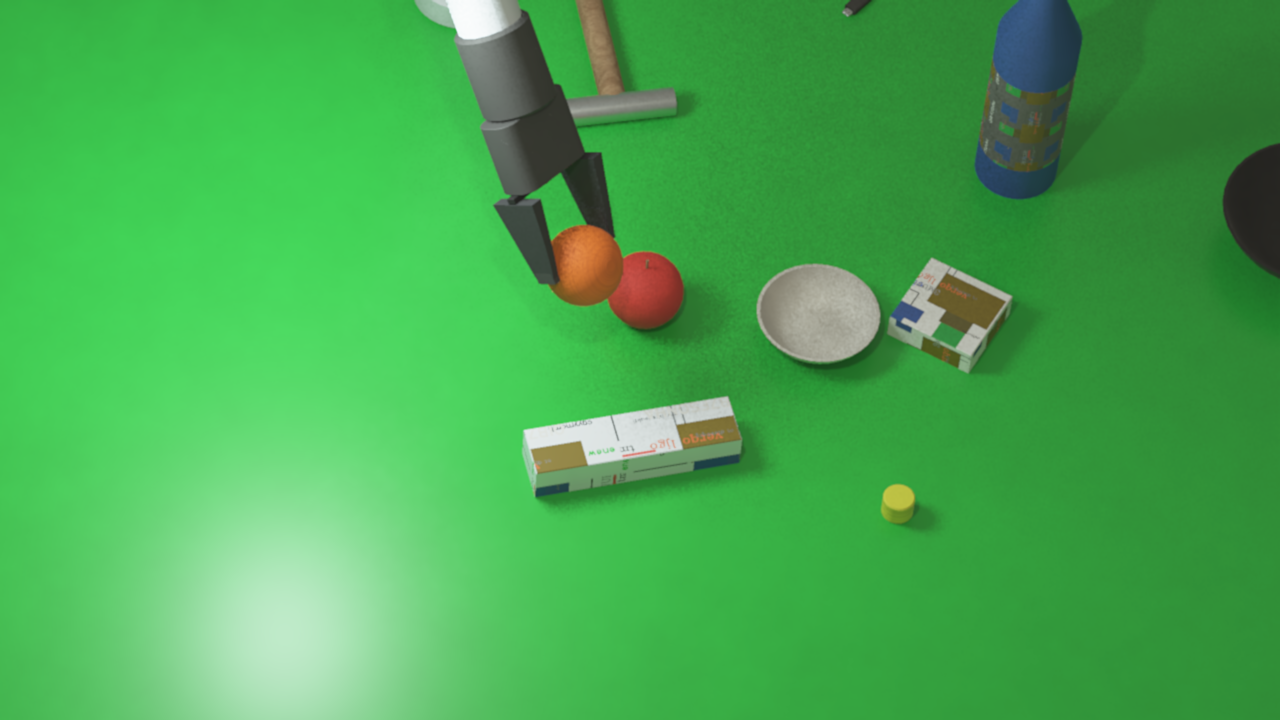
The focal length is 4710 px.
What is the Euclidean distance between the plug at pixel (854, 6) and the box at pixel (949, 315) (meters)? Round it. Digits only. 0.4
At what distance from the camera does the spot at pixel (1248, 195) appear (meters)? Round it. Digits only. 4.3
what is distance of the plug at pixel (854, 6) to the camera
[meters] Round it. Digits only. 4.4
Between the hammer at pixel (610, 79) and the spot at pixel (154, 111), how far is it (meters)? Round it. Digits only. 0.4
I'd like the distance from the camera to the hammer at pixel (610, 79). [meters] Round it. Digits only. 4.4
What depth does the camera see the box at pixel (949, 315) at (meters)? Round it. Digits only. 4.2
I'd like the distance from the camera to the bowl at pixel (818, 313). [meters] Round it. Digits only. 4.2
